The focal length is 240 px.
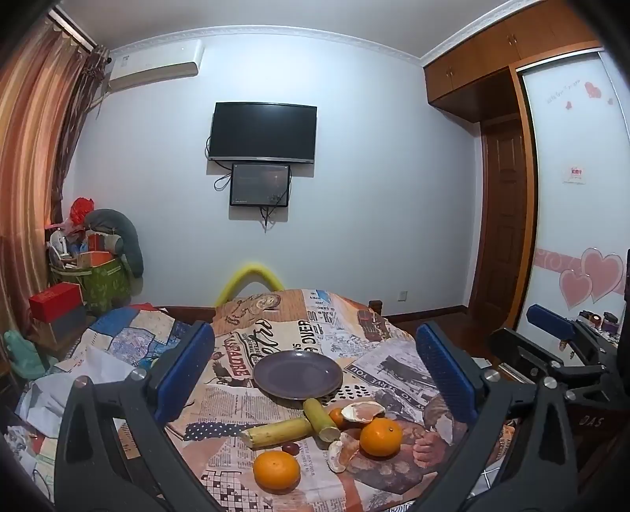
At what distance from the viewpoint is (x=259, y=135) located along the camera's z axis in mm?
1471

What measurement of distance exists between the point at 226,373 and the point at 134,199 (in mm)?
1631

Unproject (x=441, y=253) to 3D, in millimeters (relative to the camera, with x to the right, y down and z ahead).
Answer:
(1182, -4, 2066)

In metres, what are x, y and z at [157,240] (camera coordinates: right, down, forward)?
(-1.153, -0.098, 1.493)

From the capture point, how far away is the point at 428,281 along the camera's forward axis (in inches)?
82.31

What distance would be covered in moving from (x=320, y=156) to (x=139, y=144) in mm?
1411

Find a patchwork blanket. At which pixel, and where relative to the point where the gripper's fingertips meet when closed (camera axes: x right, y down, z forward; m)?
[130,339], offset (-0.768, 0.318, 0.608)

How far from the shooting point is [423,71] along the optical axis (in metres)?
1.684

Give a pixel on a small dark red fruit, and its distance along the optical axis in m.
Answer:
(290,447), 0.277 m

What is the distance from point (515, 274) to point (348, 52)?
94.66 inches

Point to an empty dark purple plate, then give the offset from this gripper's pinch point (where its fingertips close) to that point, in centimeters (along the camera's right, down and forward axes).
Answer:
(298, 374), offset (-3.9, 23.7, 36.8)

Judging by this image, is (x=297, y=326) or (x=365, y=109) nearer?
(x=297, y=326)

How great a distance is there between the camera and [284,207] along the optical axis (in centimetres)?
161.8

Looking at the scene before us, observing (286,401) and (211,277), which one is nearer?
(286,401)

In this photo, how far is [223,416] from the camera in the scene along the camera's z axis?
331 millimetres

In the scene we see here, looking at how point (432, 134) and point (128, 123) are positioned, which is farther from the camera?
point (432, 134)

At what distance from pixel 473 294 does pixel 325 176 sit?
6.205ft

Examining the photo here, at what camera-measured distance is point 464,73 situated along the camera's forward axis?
1209 millimetres

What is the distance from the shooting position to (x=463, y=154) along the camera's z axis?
1.942 metres

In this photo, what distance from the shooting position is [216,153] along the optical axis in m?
1.429
